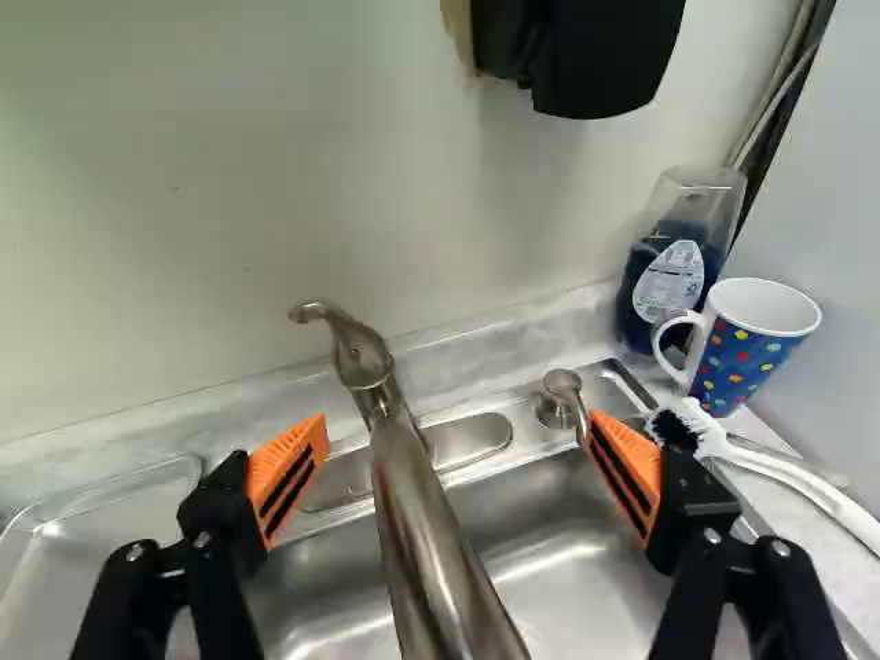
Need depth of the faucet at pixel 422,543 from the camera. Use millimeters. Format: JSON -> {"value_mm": 141}
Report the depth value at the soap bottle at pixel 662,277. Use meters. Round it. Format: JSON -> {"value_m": 0.36}
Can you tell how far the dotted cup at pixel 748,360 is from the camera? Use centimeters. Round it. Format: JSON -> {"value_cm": 31}
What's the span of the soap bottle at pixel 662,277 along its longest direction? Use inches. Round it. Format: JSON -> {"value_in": 9}
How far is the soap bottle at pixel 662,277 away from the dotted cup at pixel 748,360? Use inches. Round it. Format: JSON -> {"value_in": 4}
